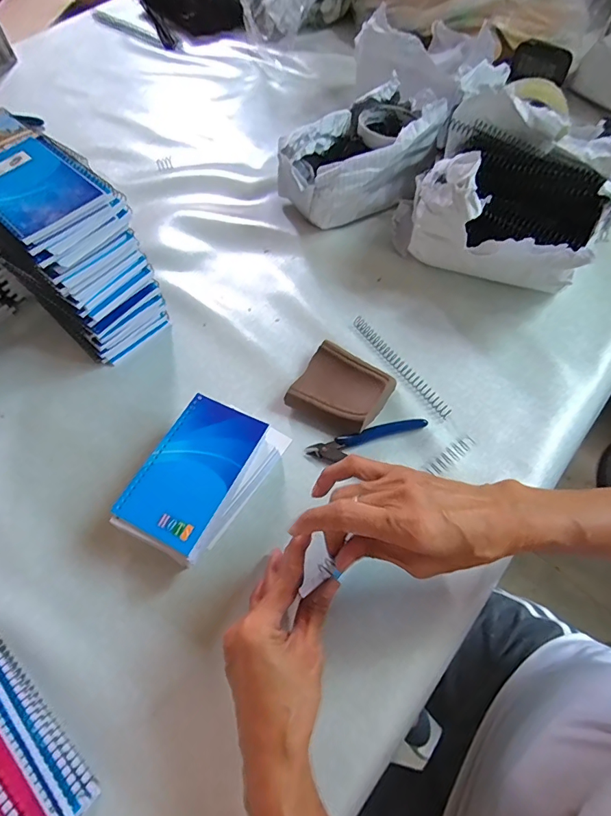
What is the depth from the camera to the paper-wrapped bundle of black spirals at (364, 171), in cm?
57.4
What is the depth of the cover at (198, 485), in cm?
38.8
